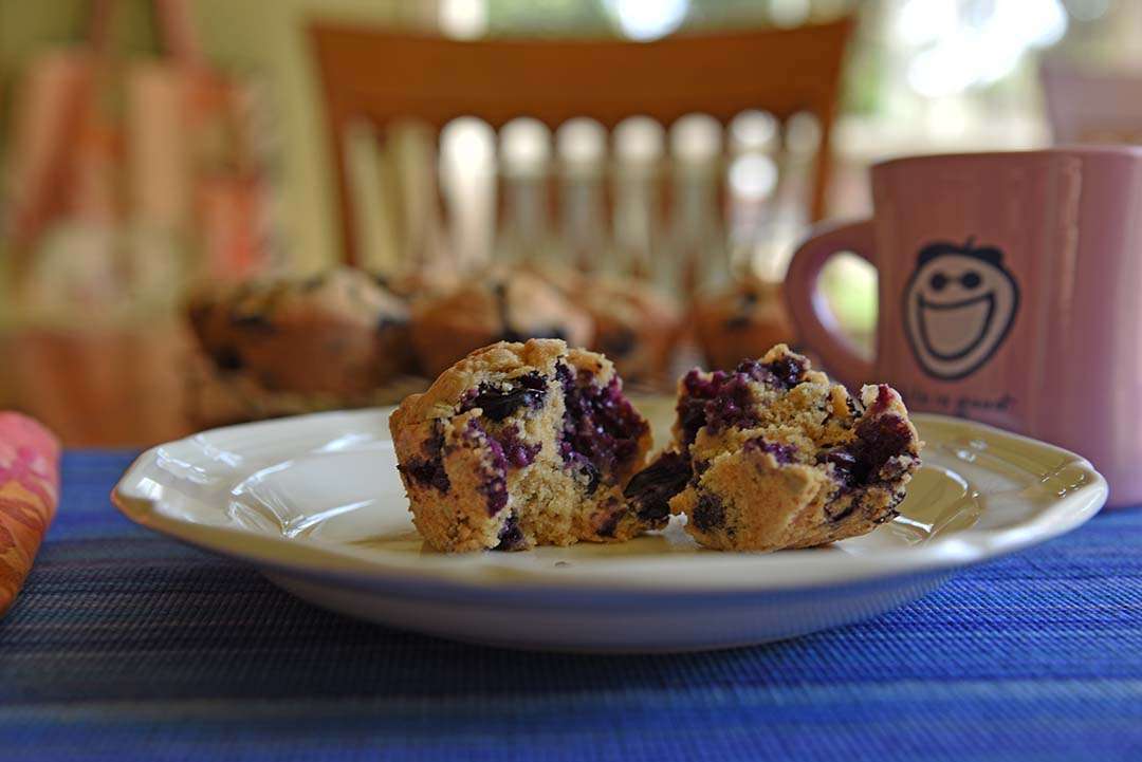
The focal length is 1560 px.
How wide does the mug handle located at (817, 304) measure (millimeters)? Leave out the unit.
36
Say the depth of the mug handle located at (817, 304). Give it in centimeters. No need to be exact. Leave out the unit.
60
